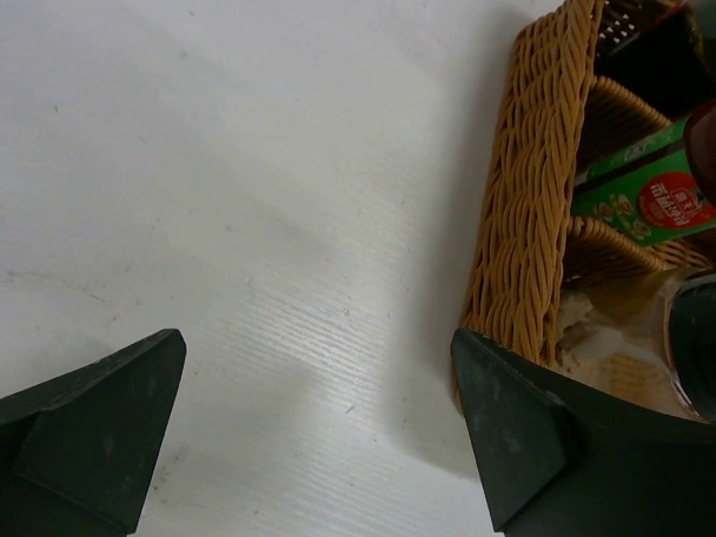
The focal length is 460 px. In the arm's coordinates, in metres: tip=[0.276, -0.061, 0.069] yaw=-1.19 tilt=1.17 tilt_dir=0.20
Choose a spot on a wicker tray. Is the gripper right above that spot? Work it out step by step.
Wicker tray: at (565, 117)
Spot straight below the gripper: (266, 357)
Error right in the image ≈ 0.121 m
Error up in the image ≈ 0.110 m
Image right, in the arm's axes = (cos(yaw), sin(yaw)) = (cos(-1.19), sin(-1.19)) = (0.372, -0.928)
Image up, in the arm's axes = (-sin(yaw), cos(yaw)) = (0.928, 0.372)
Move = error right · image right + error up · image up = 0.121 · (0.372, -0.928) + 0.110 · (0.928, 0.372) = (0.147, -0.071) m
Goal = tip + move = (0.276, -0.061) + (0.147, -0.071) = (0.423, -0.132) m
Distance to move = √(0.147² + (-0.071)²) = 0.163 m
Lined up (within 0.02 m)? 0.163 ≥ 0.02, so no
